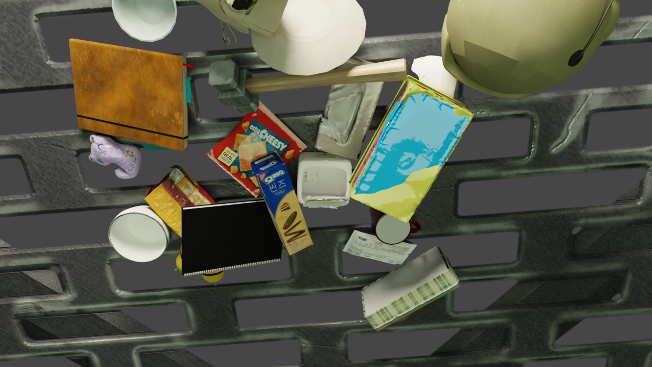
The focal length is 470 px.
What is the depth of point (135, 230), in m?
0.914
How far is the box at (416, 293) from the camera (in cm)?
98.8
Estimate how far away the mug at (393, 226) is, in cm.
94.1
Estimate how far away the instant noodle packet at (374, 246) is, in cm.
98.0
